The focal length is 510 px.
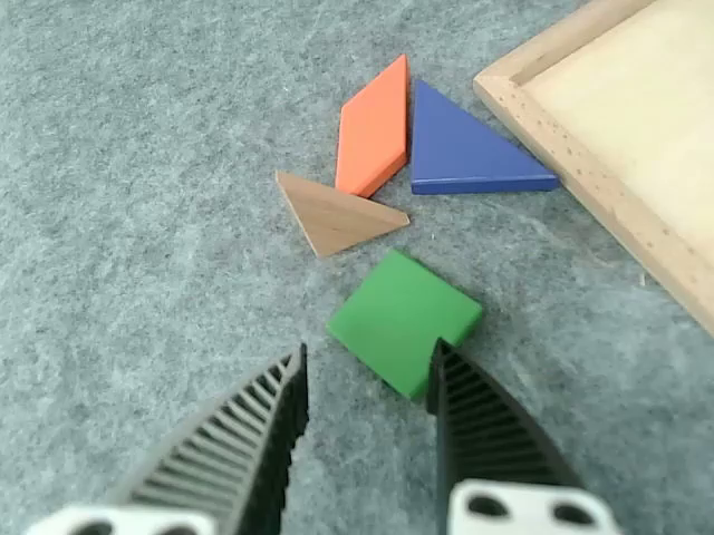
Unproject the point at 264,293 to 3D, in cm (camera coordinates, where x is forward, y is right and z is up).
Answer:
(15.7, -2.5, -1.0)

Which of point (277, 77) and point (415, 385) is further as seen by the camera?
point (277, 77)

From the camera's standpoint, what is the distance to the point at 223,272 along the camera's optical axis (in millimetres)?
163

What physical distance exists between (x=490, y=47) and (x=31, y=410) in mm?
193

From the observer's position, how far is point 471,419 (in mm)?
95

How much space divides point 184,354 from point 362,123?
92 millimetres

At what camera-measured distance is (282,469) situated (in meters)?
0.099

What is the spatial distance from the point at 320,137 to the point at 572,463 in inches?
4.90

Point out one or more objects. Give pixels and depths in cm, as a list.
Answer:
- green square (404,321): 13.7 cm

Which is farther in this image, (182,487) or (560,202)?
(560,202)

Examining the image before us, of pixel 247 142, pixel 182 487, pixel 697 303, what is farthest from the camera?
pixel 247 142

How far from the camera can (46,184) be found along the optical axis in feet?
0.649

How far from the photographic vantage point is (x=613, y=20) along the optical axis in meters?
0.153

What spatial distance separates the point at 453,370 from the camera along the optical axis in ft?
0.360

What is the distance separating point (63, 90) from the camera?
21.7 cm

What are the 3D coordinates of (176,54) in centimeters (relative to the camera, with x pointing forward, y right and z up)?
(21.2, -7.1, 8.7)

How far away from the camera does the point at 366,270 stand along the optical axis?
15.2 centimetres

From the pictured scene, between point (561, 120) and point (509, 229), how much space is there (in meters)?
0.035
